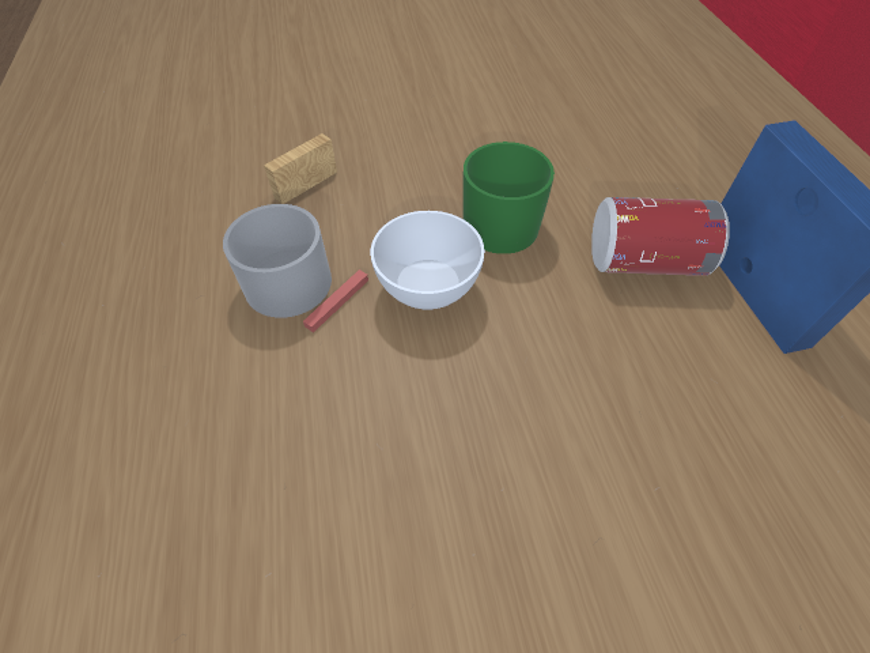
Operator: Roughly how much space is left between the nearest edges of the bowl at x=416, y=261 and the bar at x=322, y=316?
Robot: ~23 mm.
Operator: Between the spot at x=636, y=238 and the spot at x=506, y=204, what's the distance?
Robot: ~125 mm.
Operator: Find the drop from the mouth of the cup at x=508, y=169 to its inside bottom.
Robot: ~73 mm.
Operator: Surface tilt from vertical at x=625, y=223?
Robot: ~62°.
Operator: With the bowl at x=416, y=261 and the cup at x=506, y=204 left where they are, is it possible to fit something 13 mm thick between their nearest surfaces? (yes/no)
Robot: Yes.
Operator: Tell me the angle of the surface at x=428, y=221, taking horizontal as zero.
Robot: ~81°.
